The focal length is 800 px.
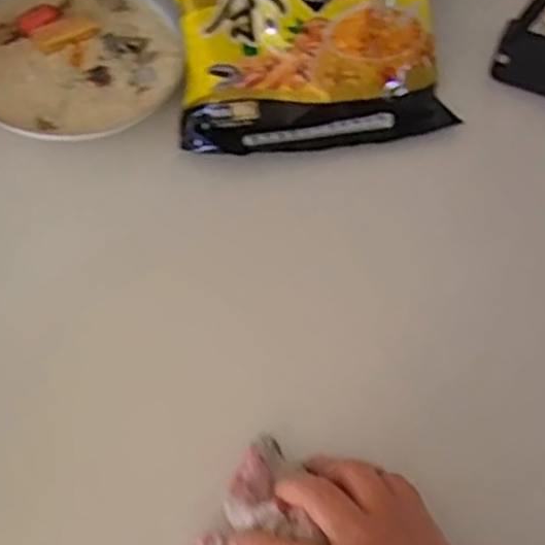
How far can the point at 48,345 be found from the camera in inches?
24.57

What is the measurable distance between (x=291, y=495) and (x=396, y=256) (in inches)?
11.29

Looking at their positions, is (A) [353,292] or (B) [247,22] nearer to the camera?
(B) [247,22]

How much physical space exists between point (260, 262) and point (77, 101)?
194 mm

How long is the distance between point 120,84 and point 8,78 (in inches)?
3.30

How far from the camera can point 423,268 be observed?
687 mm

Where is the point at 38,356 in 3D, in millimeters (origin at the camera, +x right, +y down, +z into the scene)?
(-182, 66, 622)

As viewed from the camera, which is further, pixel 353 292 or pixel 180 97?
pixel 353 292

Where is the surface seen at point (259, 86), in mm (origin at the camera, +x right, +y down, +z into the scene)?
(-10, -143, 613)

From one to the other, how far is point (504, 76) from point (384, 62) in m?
0.12

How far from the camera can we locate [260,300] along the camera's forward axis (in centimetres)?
67.2

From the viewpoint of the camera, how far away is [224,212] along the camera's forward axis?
649mm

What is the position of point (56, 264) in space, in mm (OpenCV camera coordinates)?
(-168, -7, 619)

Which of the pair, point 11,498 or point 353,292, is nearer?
point 11,498

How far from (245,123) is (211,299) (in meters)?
0.15

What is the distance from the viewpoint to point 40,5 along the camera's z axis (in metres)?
0.64

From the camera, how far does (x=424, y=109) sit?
64.5cm

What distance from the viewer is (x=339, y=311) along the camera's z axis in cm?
68.9

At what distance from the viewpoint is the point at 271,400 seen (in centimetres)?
68.1

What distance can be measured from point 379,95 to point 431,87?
67mm

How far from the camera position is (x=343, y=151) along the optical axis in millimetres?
650
